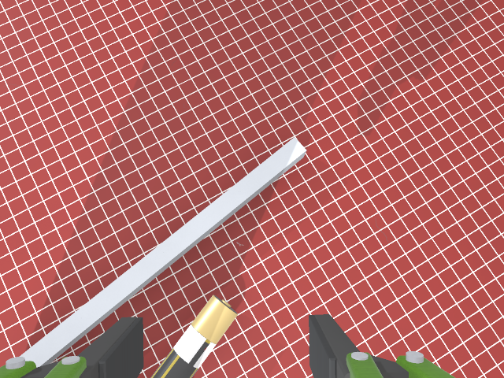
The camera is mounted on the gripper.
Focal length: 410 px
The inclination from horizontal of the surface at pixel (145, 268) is 0 deg.
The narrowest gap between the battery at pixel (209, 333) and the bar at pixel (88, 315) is 35 mm.
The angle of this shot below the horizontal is 76 deg.
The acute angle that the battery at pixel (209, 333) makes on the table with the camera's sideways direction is 53 deg.
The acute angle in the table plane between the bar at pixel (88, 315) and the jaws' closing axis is 39 deg.
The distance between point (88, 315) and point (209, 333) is 78 mm.
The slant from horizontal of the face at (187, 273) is 0 deg.
